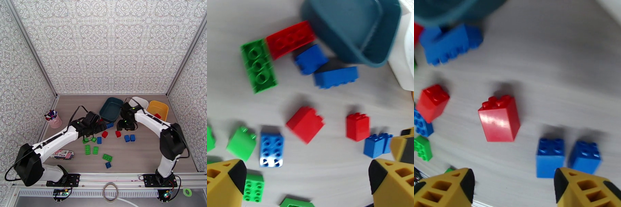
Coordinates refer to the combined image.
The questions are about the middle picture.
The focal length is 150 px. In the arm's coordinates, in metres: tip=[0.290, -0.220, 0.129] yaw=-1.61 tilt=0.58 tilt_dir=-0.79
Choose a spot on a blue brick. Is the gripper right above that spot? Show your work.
Blue brick: pixel (271, 149)
Spot straight below the gripper: (271, 133)
Gap right in the image ≈ -0.001 m
Gap up in the image ≈ -0.022 m
Image right, in the arm's axes = (cos(yaw), sin(yaw)) = (cos(-1.61), sin(-1.61)) = (-0.039, -0.999)
Image up, in the arm's axes = (-sin(yaw), cos(yaw)) = (0.999, -0.039)
Move = gap right · image right + gap up · image up = -0.001 · (-0.039, -0.999) + (-0.022) · (0.999, -0.039) = (-0.022, 0.002) m
Target = tip + move = (0.290, -0.220) + (-0.022, 0.002) = (0.268, -0.218) m
Length of the move = √((-0.022)² + 0.002²) = 0.022 m
Lined up (within 0.02 m)? 0.022 ≥ 0.02, so no
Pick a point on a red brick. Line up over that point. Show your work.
Red brick: pixel (305, 124)
Spot straight below the gripper: (271, 133)
Gap right in the image ≈ 0.043 m
Gap up in the image ≈ 0.013 m
Image right, in the arm's axes = (cos(yaw), sin(yaw)) = (cos(-1.61), sin(-1.61)) = (-0.039, -0.999)
Image up, in the arm's axes = (-sin(yaw), cos(yaw)) = (0.999, -0.039)
Move = gap right · image right + gap up · image up = 0.043 · (-0.039, -0.999) + 0.013 · (0.999, -0.039) = (0.011, -0.043) m
Target = tip + move = (0.290, -0.220) + (0.011, -0.043) = (0.301, -0.263) m
Length of the move = √(0.011² + (-0.043)²) = 0.044 m
Lined up to begin with (within 0.02 m)? 0.044 ≥ 0.02, so no
